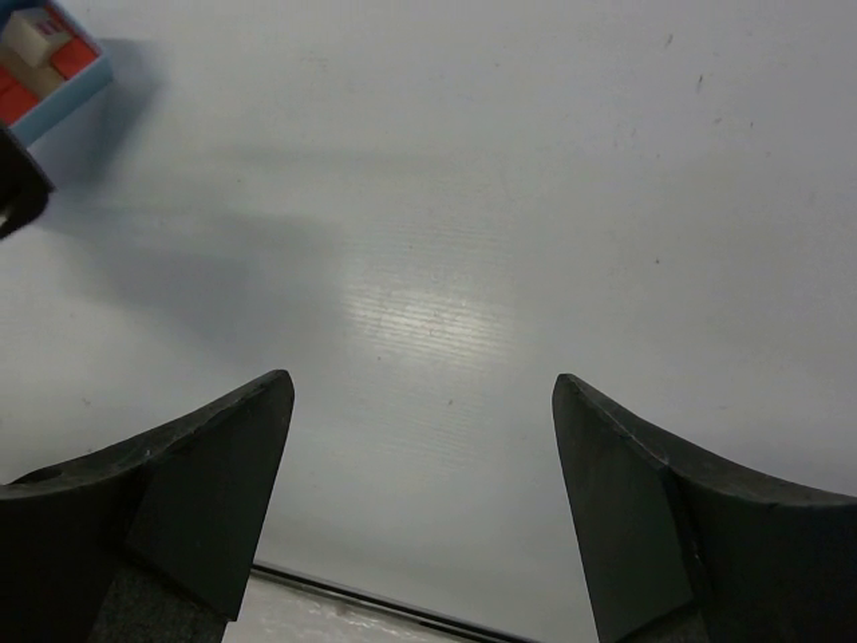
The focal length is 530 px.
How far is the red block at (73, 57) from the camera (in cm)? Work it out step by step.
Real span ~ 3.0 cm
Endpoints: (57, 70), (88, 46)
Span in pixels = sqrt((88 - 57)**2 + (70 - 46)**2) = 39 px
Distance from the camera = focal length * real span / span in pixels = 530 * 3.0 / 39 = 40.8 cm
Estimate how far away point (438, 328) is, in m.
0.362
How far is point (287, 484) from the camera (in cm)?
37.6
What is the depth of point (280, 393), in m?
0.143
